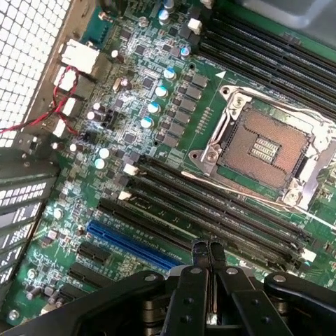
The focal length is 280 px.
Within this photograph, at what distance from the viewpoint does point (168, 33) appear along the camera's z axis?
0.709 feet

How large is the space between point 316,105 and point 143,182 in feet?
0.473

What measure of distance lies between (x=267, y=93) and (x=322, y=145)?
0.058m

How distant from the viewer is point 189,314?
3.04 inches

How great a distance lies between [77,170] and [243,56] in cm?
15.9

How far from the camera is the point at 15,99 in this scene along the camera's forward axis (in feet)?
0.590

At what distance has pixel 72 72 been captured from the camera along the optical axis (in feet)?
0.655

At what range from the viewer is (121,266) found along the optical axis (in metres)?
0.232

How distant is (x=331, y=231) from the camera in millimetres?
206

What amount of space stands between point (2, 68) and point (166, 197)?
0.439 feet

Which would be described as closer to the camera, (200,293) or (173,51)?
(200,293)

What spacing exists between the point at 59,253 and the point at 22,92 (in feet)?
0.436

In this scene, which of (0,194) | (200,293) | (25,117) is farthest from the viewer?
(25,117)

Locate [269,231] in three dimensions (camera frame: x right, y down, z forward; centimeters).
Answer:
(8.0, 4.9, 20.9)

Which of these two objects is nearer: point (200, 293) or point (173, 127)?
point (200, 293)

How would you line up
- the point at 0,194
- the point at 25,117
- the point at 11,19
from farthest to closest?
the point at 25,117 → the point at 0,194 → the point at 11,19

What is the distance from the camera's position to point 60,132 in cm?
21.6

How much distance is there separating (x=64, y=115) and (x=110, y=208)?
81 millimetres

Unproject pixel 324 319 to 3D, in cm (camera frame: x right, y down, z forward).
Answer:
(5.0, 4.8, 8.3)

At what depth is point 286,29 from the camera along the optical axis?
0.667 ft

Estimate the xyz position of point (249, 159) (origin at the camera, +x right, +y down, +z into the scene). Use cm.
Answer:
(6.3, -0.7, 21.0)

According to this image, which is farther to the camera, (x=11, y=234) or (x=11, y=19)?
(x=11, y=234)

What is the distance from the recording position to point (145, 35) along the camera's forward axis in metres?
0.219
